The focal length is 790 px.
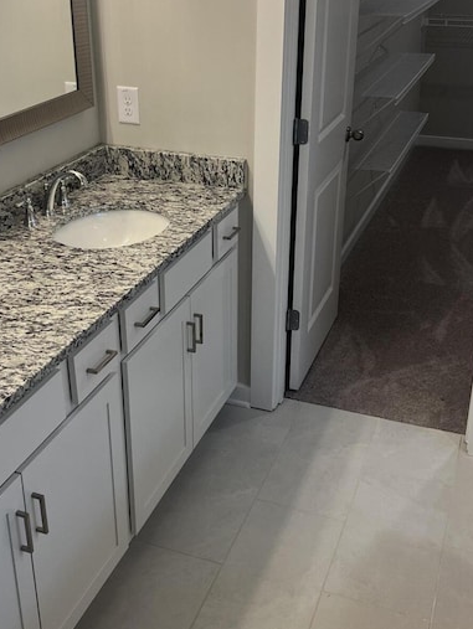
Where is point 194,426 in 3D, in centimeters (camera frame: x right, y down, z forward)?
(-14, 36, 256)

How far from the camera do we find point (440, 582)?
7.50 ft

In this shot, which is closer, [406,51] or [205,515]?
[205,515]

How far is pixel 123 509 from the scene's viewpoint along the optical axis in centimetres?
213

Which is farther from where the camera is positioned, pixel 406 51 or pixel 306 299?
pixel 406 51

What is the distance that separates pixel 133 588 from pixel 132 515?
8.7 inches

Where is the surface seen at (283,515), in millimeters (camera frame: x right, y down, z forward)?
(147, 627, 2511)

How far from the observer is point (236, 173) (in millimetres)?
2571

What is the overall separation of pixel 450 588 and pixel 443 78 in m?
4.81

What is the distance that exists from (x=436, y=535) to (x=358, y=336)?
119cm

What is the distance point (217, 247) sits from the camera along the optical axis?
2.48 metres

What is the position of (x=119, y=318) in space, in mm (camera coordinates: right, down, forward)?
(-285, 8, 1914)

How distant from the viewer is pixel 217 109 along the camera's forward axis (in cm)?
253

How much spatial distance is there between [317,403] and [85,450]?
136cm

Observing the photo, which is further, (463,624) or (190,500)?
(190,500)

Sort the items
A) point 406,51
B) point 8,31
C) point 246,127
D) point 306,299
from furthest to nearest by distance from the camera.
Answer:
point 406,51 → point 306,299 → point 246,127 → point 8,31

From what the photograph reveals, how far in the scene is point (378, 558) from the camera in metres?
2.36

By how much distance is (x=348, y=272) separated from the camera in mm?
4108

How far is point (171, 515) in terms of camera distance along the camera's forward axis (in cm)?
250

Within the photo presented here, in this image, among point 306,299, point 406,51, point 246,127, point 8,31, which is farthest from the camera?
point 406,51

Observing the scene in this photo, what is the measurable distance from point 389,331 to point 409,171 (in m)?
2.54

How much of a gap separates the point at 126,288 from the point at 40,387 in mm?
392

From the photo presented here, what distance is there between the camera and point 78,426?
5.93 ft
